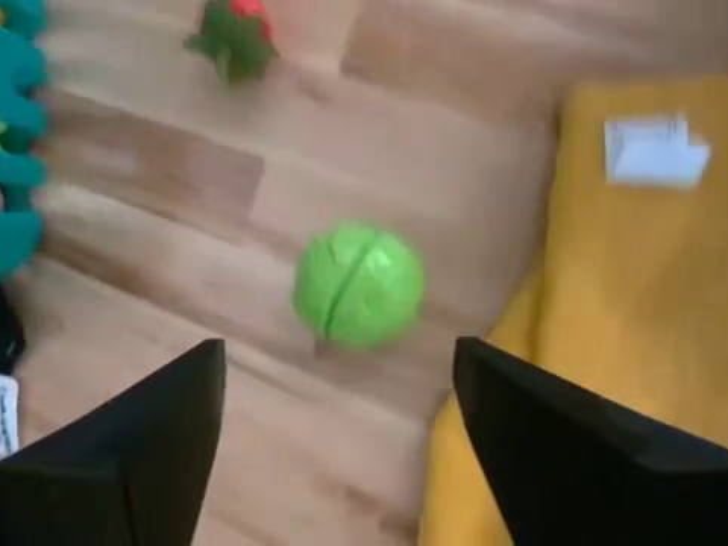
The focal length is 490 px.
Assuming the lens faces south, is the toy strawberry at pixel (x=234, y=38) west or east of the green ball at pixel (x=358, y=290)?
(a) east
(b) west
a
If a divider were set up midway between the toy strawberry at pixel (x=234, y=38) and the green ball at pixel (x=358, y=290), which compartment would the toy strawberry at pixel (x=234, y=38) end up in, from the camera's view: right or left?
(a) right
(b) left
b
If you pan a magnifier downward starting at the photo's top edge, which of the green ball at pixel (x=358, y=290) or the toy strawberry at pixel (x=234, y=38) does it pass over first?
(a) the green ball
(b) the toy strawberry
b
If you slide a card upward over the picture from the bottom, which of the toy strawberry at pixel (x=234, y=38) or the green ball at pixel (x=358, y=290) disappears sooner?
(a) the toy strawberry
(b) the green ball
b
